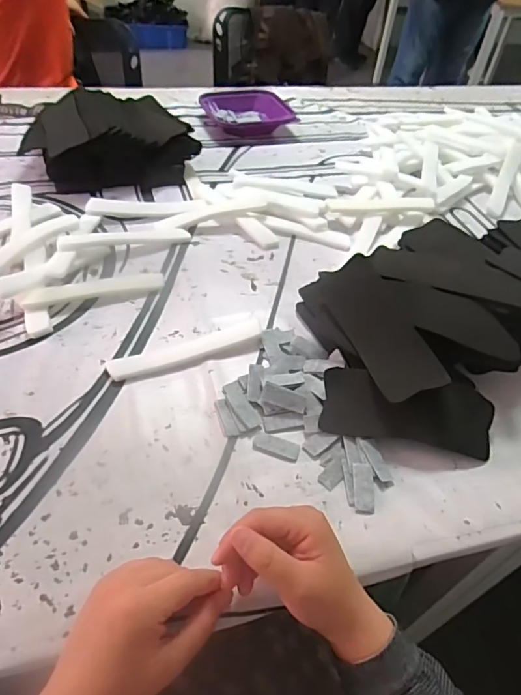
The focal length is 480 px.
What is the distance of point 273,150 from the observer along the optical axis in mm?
1022

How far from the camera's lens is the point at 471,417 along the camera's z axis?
0.52 meters

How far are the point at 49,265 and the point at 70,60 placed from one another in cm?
108.8

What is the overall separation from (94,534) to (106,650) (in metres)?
0.13

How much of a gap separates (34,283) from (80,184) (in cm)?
27.9

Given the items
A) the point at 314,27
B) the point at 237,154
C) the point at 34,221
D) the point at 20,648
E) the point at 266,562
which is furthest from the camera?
the point at 314,27

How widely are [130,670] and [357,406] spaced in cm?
31.3

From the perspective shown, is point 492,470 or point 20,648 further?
point 492,470

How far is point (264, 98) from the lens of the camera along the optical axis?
1.10 m

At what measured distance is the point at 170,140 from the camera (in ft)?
2.71

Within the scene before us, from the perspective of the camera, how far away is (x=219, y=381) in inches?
21.56

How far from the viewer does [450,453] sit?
0.51 metres

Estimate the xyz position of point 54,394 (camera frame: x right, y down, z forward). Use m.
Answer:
(-0.224, 0.051, 0.519)

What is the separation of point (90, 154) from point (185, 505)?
60.8 centimetres

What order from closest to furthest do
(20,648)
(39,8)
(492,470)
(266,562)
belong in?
(266,562) → (20,648) → (492,470) → (39,8)

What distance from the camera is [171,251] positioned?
2.344 ft

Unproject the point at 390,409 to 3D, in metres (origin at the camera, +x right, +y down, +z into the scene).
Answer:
(0.140, 0.066, 0.512)

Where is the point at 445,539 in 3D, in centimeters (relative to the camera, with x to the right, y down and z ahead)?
(17.1, 17.8, 44.3)

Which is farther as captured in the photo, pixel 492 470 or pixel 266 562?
pixel 492 470

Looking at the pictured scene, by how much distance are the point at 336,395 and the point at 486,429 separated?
0.555 feet

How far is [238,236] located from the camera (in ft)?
2.50

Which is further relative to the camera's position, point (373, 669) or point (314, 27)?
point (314, 27)

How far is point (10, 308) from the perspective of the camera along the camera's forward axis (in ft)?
1.97
